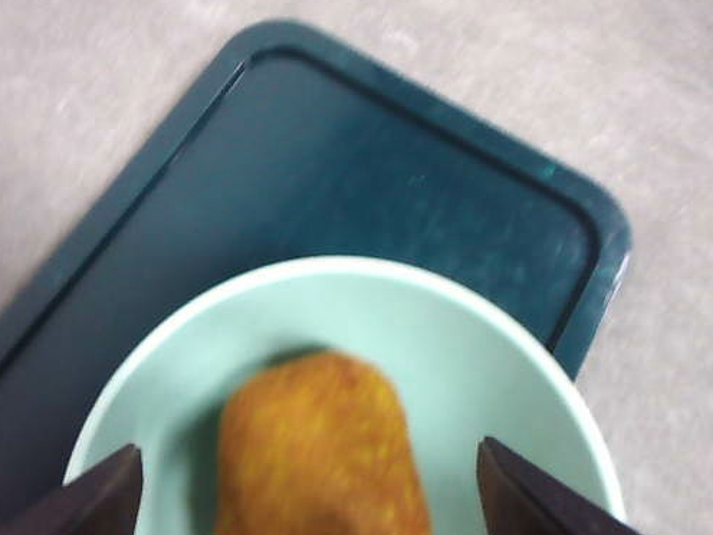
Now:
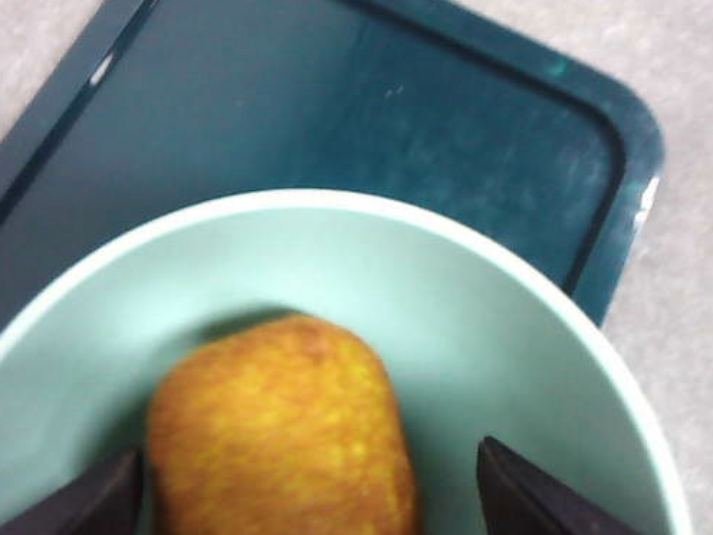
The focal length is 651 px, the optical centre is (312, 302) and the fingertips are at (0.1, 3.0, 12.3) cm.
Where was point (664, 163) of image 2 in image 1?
[632, 252]
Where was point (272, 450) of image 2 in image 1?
[319, 451]
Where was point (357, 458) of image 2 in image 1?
[382, 457]
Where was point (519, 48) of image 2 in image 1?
[519, 152]
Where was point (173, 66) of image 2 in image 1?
[241, 146]
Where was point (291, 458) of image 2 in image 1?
[333, 457]
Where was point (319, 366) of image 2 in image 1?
[353, 390]
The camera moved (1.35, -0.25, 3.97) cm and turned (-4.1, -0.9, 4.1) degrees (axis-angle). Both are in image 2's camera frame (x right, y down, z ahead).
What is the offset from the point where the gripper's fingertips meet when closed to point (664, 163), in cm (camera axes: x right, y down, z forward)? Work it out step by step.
Match in image 1: (632, 252)
Lens distortion: small
Without the rotation = (632, 252) rotated by (4.1, 0.9, -4.1) degrees = (642, 181)
Disparity in x = 642 - 664 = -22 px
Pixels from centre = 642 - 312 = 330 px
Depth = (focal length * move right - pixels from centre * move ahead) / disparity = (651 * 1.35 - 330 * 3.97) / (-22) = (878.85 - 1310.1) / (-22) = -431.25 / (-22) = 19.6 cm
Right of the camera = (x - centre x) * depth / focal length = (664 - 312) * 19.6 / 651 = 10.6 cm
Down from the camera = (y - centre y) * depth / focal length = (163 - 302) * 19.6 / 651 = -4.2 cm
Offset = (right, down, depth) - fingertips = (10.6, -4.2, 19.6) - (0.1, 3.0, 12.3) = (10.5, -7.2, 7.3) cm
Between the fingers? no
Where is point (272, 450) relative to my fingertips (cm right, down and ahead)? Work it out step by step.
Match in image 1: (319, 451)
Lens distortion: small
Without the rotation = (319, 451) rotated by (4.1, 0.9, -4.1) degrees = (338, 402)
Disparity in x = 338 - 272 = 66 px
Pixels from centre = 338 - 312 = 26 px
Depth = (focal length * move right - pixels from centre * move ahead) / disparity = (651 * 1.35 - 26 * 3.97) / 66 = (878.85 - 103.22) / 66 = 775.63 / 66 = 11.8 cm
Right of the camera = (x - centre x) * depth / focal length = (272 - 312) * 11.8 / 651 = -0.7 cm
Down from the camera = (y - centre y) * depth / focal length = (450 - 302) * 11.8 / 651 = 2.7 cm
Offset = (right, down, depth) - fingertips = (-0.7, 2.7, 11.8) - (0.1, 3.0, 12.3) = (-0.8, -0.3, -0.5) cm
Between the fingers? yes
